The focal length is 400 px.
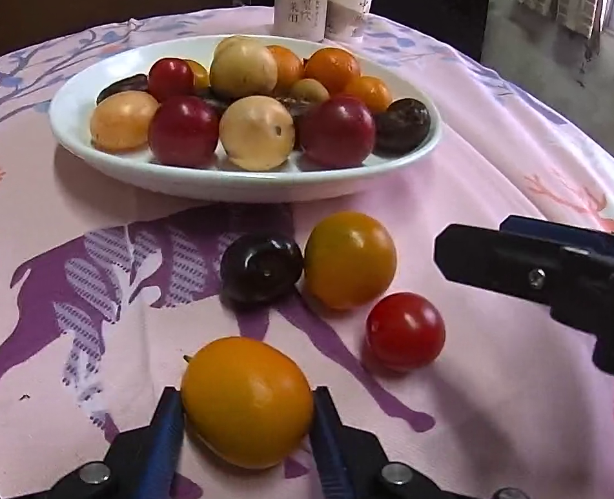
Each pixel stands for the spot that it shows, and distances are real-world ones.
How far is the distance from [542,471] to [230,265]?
14.8 centimetres

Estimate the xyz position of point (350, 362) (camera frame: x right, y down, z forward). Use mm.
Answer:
(17, 42, 145)

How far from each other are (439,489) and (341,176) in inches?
4.96

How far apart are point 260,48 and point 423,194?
0.13 metres

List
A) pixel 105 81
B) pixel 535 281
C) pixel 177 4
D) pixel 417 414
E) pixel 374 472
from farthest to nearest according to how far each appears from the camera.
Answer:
pixel 177 4
pixel 105 81
pixel 417 414
pixel 535 281
pixel 374 472

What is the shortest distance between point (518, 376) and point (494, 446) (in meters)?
0.04

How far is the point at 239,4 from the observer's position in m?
1.04

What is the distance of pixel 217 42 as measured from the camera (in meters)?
0.33

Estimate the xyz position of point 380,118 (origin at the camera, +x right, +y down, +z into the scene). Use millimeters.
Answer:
(47, -81, 234)

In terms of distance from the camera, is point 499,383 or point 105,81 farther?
point 105,81

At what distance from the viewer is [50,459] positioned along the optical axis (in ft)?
0.32

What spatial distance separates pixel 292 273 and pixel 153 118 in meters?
0.11

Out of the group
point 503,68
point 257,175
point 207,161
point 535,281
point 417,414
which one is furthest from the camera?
point 503,68

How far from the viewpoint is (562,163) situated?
310 millimetres

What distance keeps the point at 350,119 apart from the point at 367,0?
0.36m

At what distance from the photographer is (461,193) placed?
0.24 metres

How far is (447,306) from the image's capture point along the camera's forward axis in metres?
0.17

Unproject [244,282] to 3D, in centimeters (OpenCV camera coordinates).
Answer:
(-2.3, 1.2, 14.6)

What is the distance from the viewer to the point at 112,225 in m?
0.18

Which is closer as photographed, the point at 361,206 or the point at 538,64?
the point at 361,206

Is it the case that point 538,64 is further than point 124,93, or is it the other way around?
point 538,64

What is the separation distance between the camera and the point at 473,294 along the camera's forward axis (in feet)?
0.59

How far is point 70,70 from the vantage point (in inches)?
13.60
